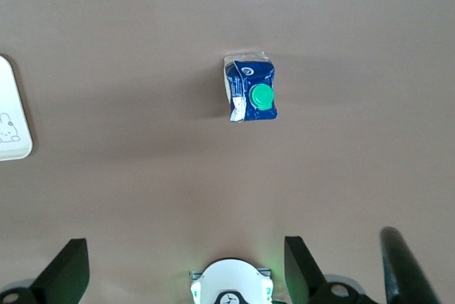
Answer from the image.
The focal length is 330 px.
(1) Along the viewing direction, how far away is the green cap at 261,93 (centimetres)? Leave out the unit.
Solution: 44.0
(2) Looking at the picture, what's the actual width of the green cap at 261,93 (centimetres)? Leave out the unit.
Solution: 3.0
